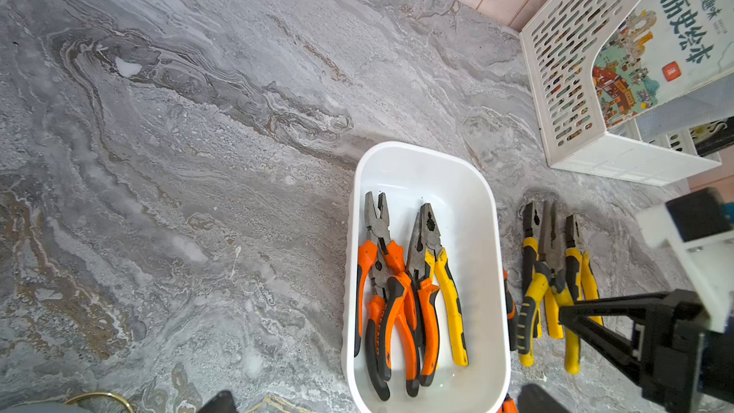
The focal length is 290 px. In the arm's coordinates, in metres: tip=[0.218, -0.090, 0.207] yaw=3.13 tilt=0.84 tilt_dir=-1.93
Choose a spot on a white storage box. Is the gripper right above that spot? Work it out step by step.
White storage box: pixel (418, 176)
Spot straight below the gripper: (302, 356)
Offset right in the image ≈ 0.113 m
Offset up in the image ≈ 0.180 m
Image right, in the arm's axes = (cos(yaw), sin(yaw)) = (cos(3.13), sin(3.13)) = (-1.000, 0.012)
Image up, in the arm's axes = (-sin(yaw), cos(yaw)) = (-0.012, -1.000)
Move = offset right * image right + offset up * image up = 0.113 * (-1.000, 0.012) + 0.180 * (-0.012, -1.000) = (-0.115, -0.179) m
Target = tip + move = (0.218, -0.090) + (-0.115, -0.179) = (0.103, -0.269) m
Length of the move = sqrt((-0.115)^2 + (-0.179)^2) = 0.213 m
Lined up (within 0.02 m)? 0.213 >= 0.02, so no
